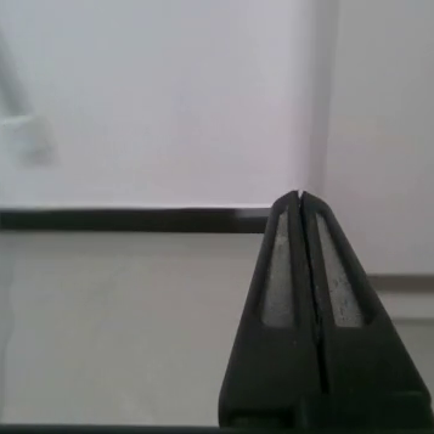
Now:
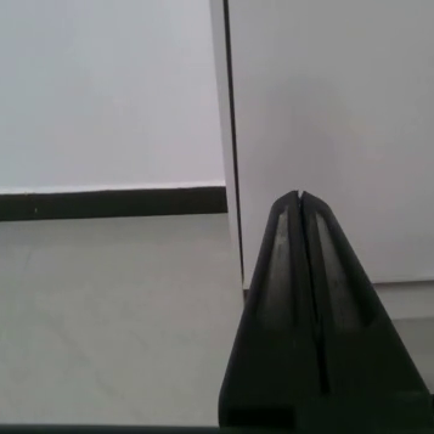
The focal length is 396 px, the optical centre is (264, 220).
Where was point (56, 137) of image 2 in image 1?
[166, 162]
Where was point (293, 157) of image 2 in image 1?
[362, 155]
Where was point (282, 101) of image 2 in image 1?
[359, 114]
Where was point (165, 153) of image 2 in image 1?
[247, 178]
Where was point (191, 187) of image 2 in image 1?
[263, 207]
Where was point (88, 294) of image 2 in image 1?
[177, 288]
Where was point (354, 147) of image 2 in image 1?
[405, 149]
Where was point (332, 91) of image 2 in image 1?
[391, 108]
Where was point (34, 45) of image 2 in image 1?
[166, 93]
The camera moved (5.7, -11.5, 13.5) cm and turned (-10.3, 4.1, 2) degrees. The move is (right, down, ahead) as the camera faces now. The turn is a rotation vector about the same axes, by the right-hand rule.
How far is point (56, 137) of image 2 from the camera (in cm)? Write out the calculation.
Same point in image 1: (166, 162)
Lens distortion: small
With the camera's turn undone = (166, 162) rotated by (10.3, -4.1, -2) degrees = (127, 89)
Parallax in x = 127 - 56 = 71 px
Pixels from centre = 127 - 264 = -137 px
Depth = (focal length * move right - pixels from centre * move ahead) / parallax = (396 * 5.7 - (-137) * 13.5) / 71 = (2257.2 - (-1849.5)) / 71 = 4106.7 / 71 = 57.8 cm
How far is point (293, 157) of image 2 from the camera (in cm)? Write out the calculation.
Same point in image 1: (362, 155)
Lens distortion: small
With the camera's turn undone = (362, 155) rotated by (10.3, -4.1, -2) degrees = (333, 77)
Parallax in y = 77 - 157 = -80 px
Pixels from centre = 77 - 220 = -143 px
Depth = (focal length * move down - pixels from centre * move ahead) / parallax = (396 * (-11.5) - (-143) * 13.5) / (-80) = (-4554 - (-1930.5)) / (-80) = -2623.5 / (-80) = 32.8 cm
